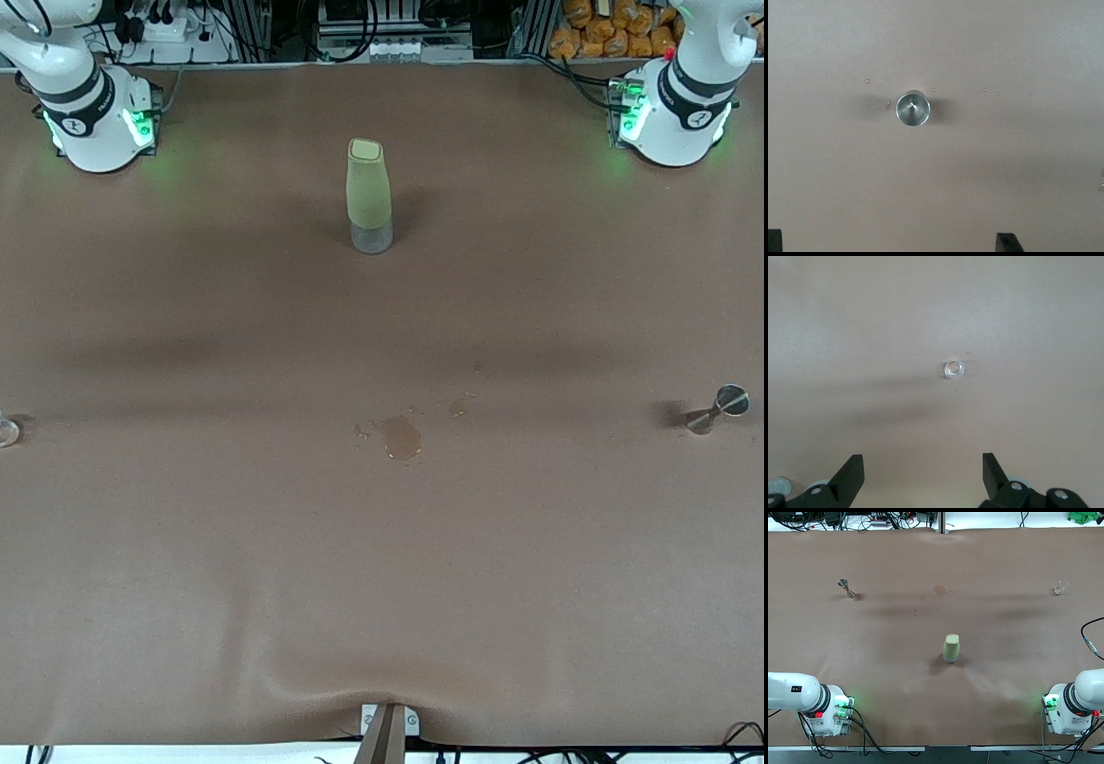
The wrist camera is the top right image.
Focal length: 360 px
<question>pointing at the metal jigger at x=914, y=108: required horizontal and vertical move
No need to be exact.</question>
<answer>Shift it 0.01 m right and 0.04 m up.</answer>
